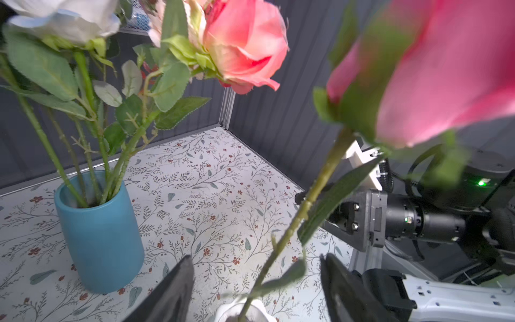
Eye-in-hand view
To nudge the blue vase with the gripper, which way should the gripper head, left or right, from the camera's view?
[A] right [B] left
=> [B]
With y measured upward from the image's bottom edge, is the y of the broad leaf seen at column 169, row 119 greater than the y of the blue vase?
[A] no [B] yes
=> [B]
Drag the blue vase horizontally toward the nearest side edge of the frame. Which of its sides is at the back, left or right?
[A] right [B] left
=> [A]
Would taping a card over the left half of the image leave the broad leaf mostly uncovered?
[A] yes [B] no
=> [B]
If the items were numbered upward starting from the bottom of the picture, which of the blue vase or the broad leaf gets the smaller number?
[A] the broad leaf [B] the blue vase
=> [B]
